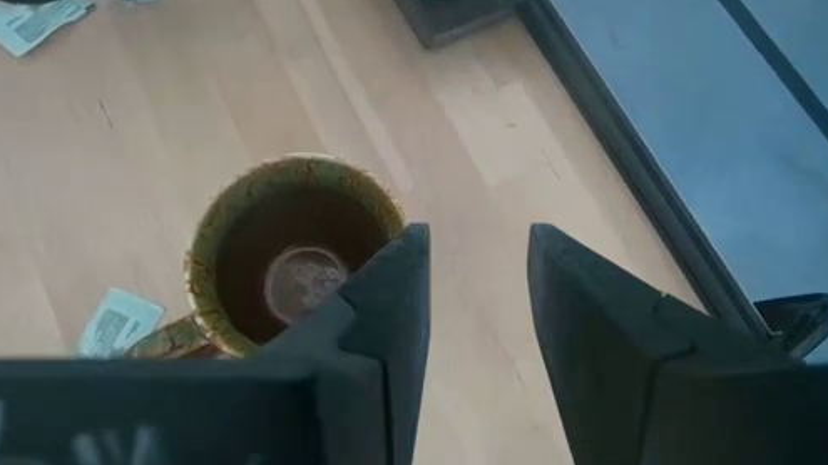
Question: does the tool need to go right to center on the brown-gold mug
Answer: no

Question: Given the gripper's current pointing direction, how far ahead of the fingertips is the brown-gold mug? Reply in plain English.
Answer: The remaining forward travel before the fingers are even with the brown-gold mug is 181 millimetres.

